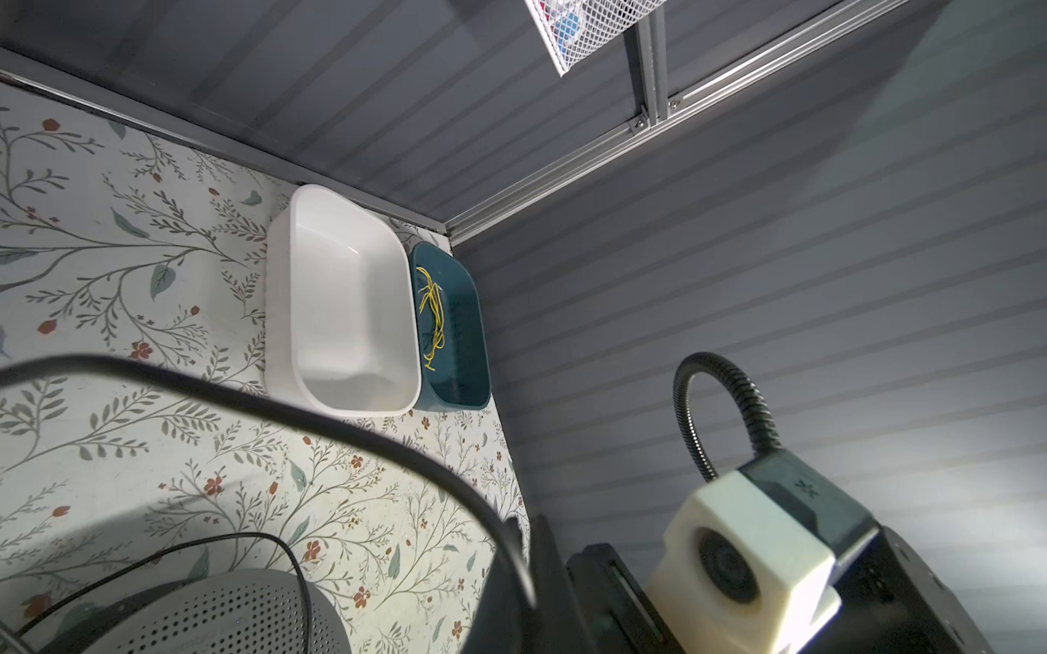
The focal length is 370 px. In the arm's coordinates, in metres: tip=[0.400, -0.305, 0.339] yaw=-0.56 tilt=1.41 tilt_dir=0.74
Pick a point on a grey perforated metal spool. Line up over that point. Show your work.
Grey perforated metal spool: at (238, 611)
Spot straight below the gripper: (36, 650)
Offset right in the picture ≈ 0.065 m
Offset up in the picture ≈ 0.018 m
Picture right, in the arm's axes = (cos(yaw), sin(yaw)) = (cos(-0.56), sin(-0.56)) = (0.847, -0.531)
Picture up, in the arm's axes = (-sin(yaw), cos(yaw)) = (0.531, 0.847)
Move = offset right · picture right + offset up · picture up = 0.065 · (0.847, -0.531) + 0.018 · (0.531, 0.847) = (0.065, -0.019) m
Target = tip + move = (0.400, -0.305) + (0.065, -0.019) = (0.465, -0.324) m
Distance to move = √(0.065² + (-0.019)²) = 0.068 m
Lined up already (within 0.02 m)? 0.068 ≥ 0.02, so no
